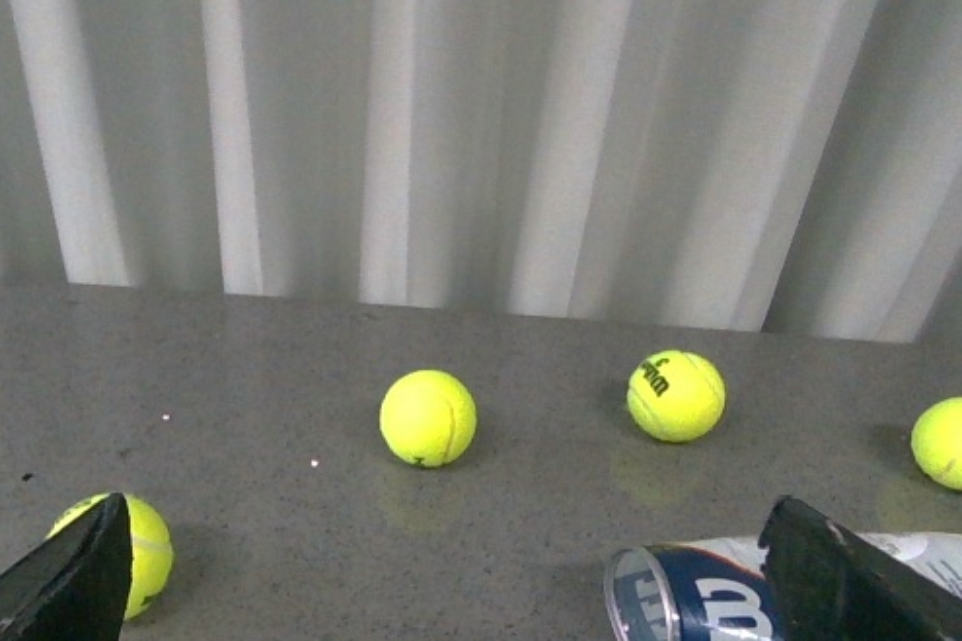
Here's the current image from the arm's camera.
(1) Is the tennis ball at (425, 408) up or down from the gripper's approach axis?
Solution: down
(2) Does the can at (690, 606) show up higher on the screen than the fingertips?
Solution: no
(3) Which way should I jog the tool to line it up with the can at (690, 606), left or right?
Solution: right
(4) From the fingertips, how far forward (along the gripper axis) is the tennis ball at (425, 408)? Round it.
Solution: 36 cm
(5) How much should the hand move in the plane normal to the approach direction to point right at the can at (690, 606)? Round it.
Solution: right by 15 cm, down by 22 cm
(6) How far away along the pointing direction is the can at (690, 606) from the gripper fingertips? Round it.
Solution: 19 cm
